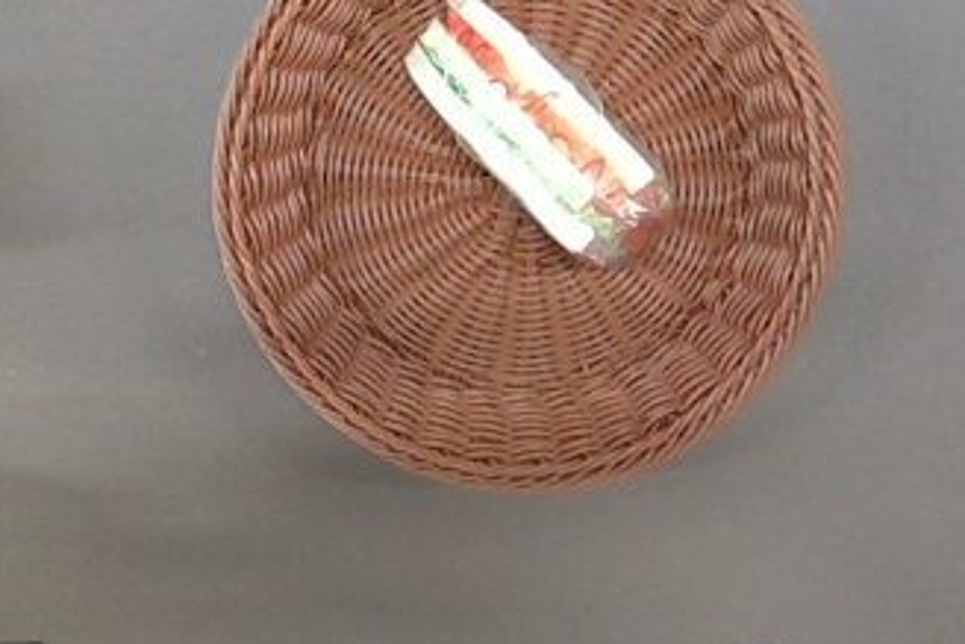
Would a small pan to the right move the basket at 322,298 closer to the edge of the picture? Answer: yes
If a gripper is opened to exactly fit the sandwich and then used on the basket at 322,298, would the opening be too narrow or too wide? Answer: too narrow
